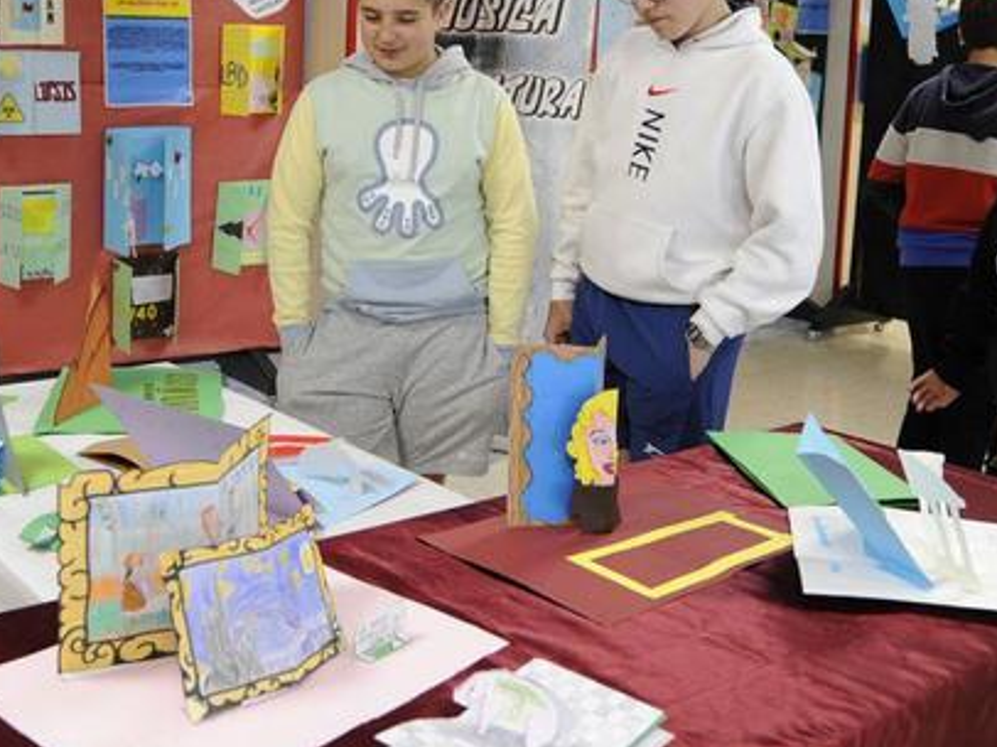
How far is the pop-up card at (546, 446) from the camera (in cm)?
144.1
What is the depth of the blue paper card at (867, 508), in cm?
130.9
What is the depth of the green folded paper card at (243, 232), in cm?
426.2
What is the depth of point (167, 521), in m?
1.118
